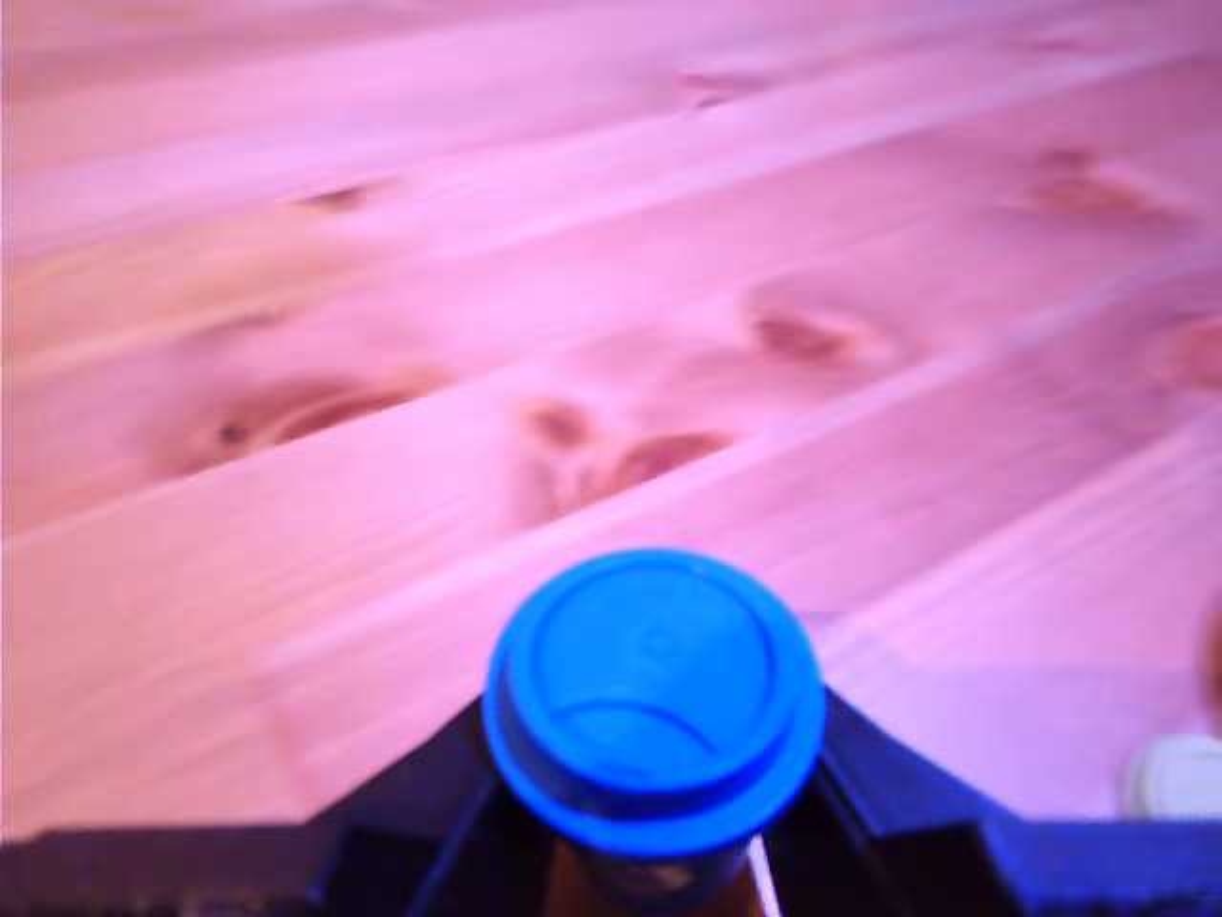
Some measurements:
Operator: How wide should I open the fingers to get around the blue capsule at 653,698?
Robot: 35 millimetres.
